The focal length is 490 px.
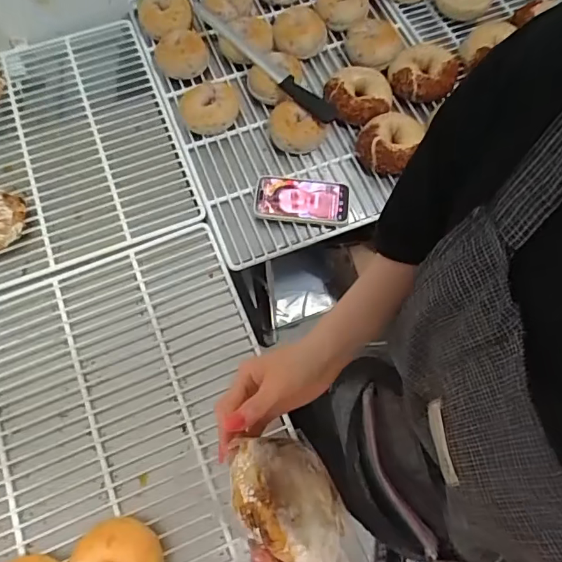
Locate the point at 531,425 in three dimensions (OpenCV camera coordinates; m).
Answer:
(0.138, 0.080, 0.268)

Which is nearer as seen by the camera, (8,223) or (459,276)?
(459,276)

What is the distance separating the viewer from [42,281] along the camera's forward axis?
2.372ft

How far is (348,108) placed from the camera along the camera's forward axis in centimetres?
77.3

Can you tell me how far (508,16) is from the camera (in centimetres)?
80.2

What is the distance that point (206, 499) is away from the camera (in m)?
0.610

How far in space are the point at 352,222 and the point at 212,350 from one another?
28.9 centimetres

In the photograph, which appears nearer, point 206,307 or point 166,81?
point 206,307

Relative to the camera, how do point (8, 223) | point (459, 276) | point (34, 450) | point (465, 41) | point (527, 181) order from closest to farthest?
point (527, 181), point (459, 276), point (34, 450), point (8, 223), point (465, 41)

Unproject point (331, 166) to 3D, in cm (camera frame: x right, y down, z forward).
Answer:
(8.0, -18.4, 78.0)

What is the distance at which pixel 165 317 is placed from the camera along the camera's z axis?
0.711m

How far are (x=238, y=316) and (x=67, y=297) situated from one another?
10.05 inches

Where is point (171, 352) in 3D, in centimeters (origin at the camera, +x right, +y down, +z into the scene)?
(-15.5, 10.1, 69.0)

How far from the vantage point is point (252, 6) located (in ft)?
2.870

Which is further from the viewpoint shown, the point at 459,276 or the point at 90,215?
the point at 90,215

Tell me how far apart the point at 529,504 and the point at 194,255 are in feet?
1.849

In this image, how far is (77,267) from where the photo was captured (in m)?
0.734

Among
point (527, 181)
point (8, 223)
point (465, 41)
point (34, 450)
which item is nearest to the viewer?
point (527, 181)

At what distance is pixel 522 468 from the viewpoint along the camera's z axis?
0.921ft

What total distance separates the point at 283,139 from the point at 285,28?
209 millimetres

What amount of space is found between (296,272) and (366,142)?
1.827ft

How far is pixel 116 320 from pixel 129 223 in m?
0.155

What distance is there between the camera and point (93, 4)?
861 millimetres
